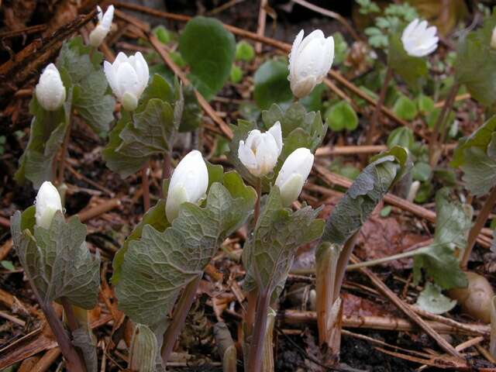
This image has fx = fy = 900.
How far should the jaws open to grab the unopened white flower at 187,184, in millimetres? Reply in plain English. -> A gripper closing on the unopened white flower at 187,184 needs an opening of about 13mm.
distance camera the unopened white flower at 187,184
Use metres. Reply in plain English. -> From the lens, the unopened white flower at 187,184 is about 0.321m away.
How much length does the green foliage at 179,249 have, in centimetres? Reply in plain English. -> The actual length of the green foliage at 179,249 is close to 6.3cm.
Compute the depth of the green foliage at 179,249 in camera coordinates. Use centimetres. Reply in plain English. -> The range from the camera to the green foliage at 179,249 is 32.2cm.
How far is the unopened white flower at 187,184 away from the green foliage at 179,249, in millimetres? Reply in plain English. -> From the unopened white flower at 187,184 to the green foliage at 179,249 it is 24mm.
